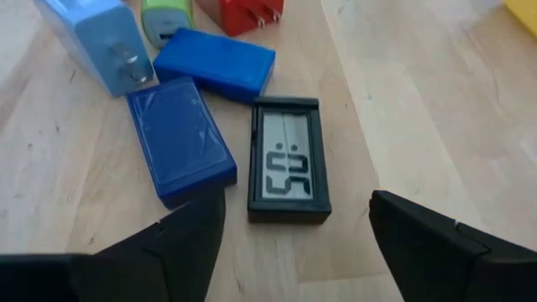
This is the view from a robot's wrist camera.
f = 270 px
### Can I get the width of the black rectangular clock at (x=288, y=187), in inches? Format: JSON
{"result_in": 1.3}

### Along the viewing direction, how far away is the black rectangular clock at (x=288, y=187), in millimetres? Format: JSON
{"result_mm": 119}

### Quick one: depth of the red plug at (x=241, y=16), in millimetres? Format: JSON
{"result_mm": 179}

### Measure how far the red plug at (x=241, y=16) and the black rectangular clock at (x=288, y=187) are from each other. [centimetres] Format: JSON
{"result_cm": 12.4}

